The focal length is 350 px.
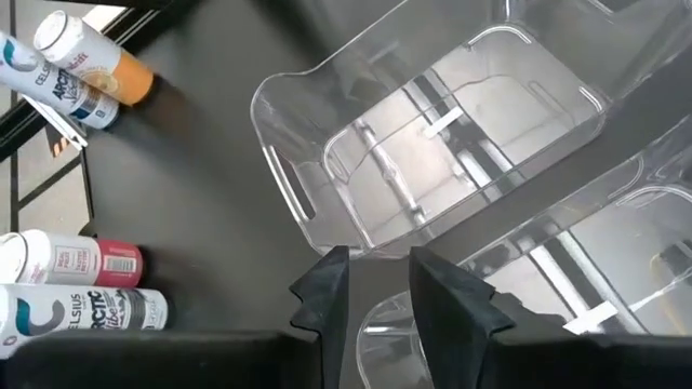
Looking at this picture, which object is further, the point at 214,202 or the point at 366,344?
the point at 214,202

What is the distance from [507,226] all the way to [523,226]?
0.040 feet

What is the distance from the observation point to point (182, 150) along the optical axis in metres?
0.458

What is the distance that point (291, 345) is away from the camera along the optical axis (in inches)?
1.52

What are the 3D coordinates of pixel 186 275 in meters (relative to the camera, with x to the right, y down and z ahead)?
(-0.183, 0.088, 0.399)

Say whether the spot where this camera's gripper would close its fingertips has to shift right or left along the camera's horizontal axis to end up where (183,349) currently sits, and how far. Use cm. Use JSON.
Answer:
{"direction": "left", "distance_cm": 2.7}

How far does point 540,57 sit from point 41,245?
48.7 cm

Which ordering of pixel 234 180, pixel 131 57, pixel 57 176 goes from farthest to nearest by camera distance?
pixel 57 176, pixel 131 57, pixel 234 180

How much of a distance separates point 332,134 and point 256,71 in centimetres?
15.3

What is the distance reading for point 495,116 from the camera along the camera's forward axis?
31.8 centimetres

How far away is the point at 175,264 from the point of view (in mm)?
408

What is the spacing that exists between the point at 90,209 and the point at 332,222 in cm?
39.9

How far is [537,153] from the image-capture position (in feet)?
0.973

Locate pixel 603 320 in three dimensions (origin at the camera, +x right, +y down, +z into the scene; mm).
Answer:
(183, 88, 251)

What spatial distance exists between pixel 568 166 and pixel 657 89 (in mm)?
91

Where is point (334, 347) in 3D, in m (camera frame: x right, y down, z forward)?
(-0.003, 0.031, 0.073)

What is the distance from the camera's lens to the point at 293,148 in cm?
32.1

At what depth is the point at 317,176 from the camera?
1.123 feet

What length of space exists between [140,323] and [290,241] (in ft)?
0.562

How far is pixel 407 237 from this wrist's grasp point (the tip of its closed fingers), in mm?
212

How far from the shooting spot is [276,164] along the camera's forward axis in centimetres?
26.8

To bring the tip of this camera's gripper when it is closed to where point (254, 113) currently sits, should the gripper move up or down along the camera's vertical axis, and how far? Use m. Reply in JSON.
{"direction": "up", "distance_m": 0.086}

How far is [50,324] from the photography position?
28.1cm

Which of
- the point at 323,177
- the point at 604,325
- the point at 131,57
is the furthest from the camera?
the point at 131,57

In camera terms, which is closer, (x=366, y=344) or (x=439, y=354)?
(x=439, y=354)

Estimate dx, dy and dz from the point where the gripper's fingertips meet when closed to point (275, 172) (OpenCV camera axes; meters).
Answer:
(-0.063, -0.037, 0.148)

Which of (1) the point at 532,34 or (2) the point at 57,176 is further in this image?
(2) the point at 57,176
